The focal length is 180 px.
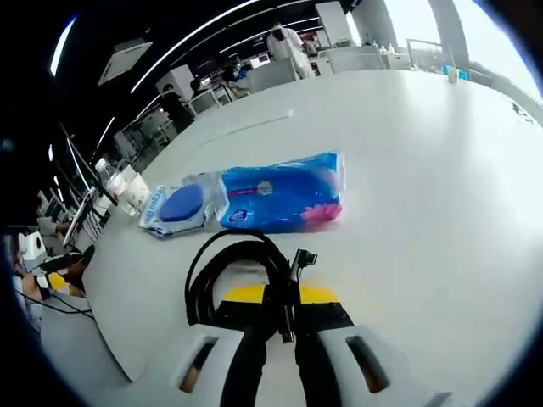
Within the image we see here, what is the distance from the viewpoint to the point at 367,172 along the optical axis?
17.7 cm

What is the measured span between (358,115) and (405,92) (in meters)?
0.229

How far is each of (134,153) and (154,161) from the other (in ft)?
15.420

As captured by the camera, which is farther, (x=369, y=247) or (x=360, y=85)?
(x=360, y=85)

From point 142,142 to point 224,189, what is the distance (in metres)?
5.466

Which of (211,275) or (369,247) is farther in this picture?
(211,275)

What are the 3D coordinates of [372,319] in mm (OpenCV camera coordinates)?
(61, 75, 89)

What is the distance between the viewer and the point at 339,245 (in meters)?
0.136

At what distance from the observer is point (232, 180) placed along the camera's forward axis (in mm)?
194

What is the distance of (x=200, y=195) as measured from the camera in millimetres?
247

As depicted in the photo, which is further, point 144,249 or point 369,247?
point 144,249

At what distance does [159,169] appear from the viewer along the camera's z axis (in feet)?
1.711

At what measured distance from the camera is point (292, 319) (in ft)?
0.320

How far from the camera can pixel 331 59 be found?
0.957 metres

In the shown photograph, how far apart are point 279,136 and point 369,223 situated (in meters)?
0.236

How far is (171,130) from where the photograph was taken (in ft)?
11.299

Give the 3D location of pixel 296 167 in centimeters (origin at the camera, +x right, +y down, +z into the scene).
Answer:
(1.8, -4.0, 18.2)

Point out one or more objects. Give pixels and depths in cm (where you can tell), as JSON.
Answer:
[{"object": "blue tissue pack", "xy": [284, 193], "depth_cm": 18.7}, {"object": "coiled black cable", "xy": [233, 275]}]
